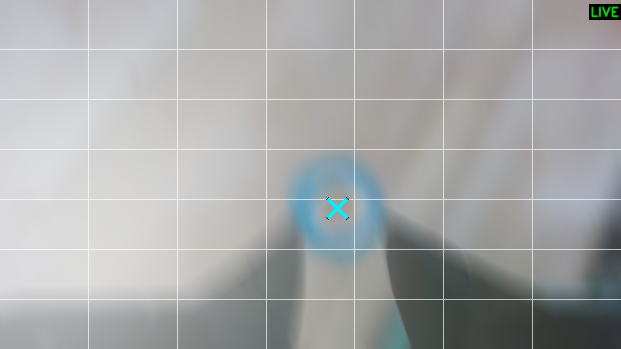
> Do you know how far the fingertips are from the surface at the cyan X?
11.6 cm
